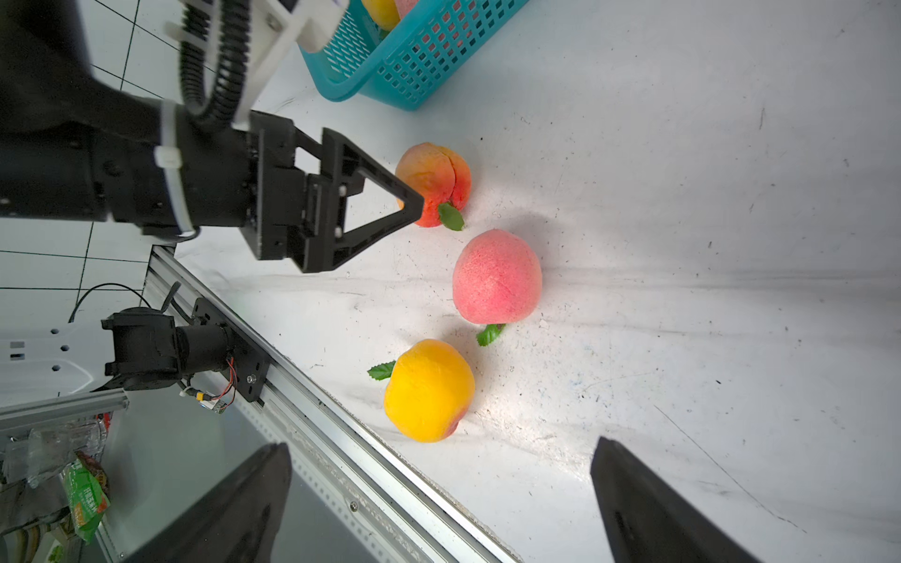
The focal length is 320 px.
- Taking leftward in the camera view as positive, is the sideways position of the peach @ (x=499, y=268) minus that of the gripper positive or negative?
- Negative.
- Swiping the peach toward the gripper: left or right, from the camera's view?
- Left.
